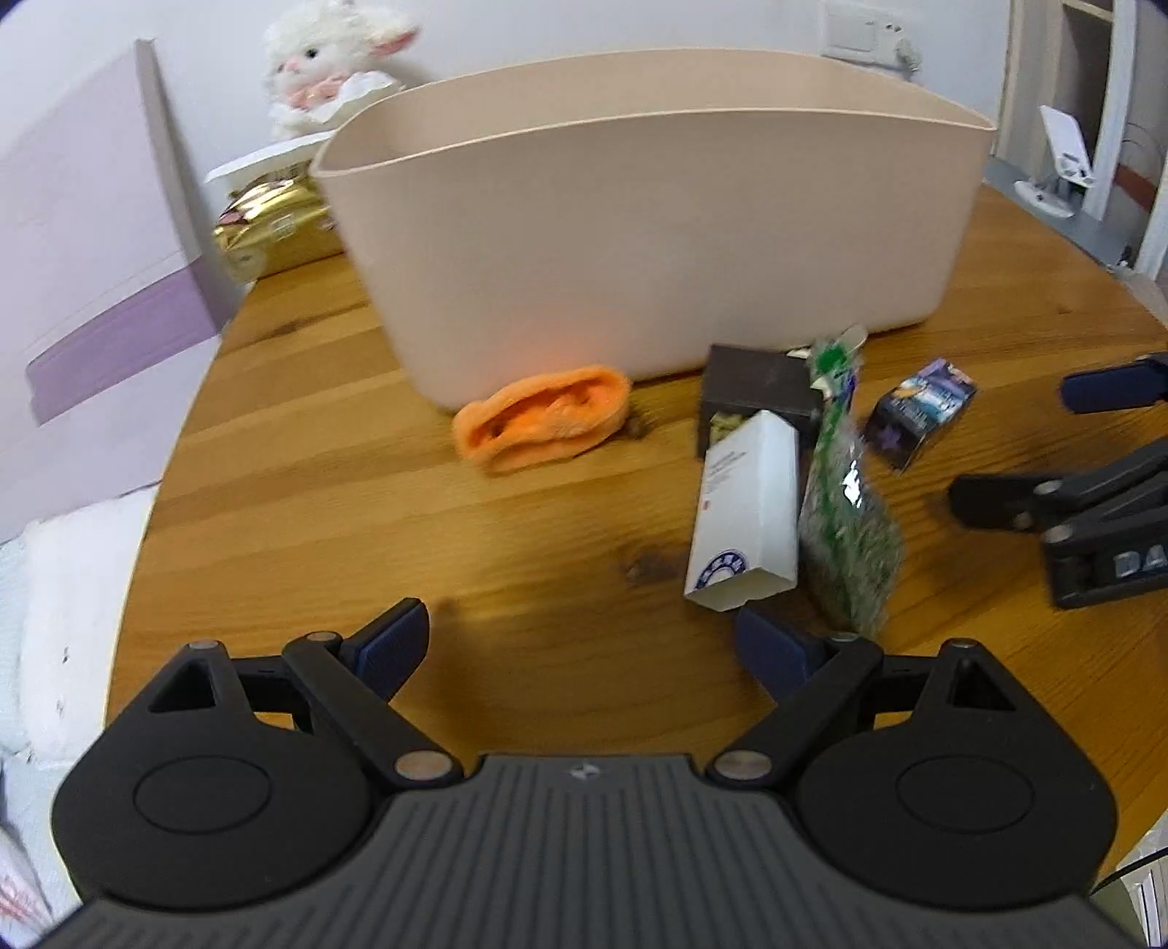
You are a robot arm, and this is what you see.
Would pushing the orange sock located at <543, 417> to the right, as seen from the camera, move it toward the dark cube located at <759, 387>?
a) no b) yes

b)

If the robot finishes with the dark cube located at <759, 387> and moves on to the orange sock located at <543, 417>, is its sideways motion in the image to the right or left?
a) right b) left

b)

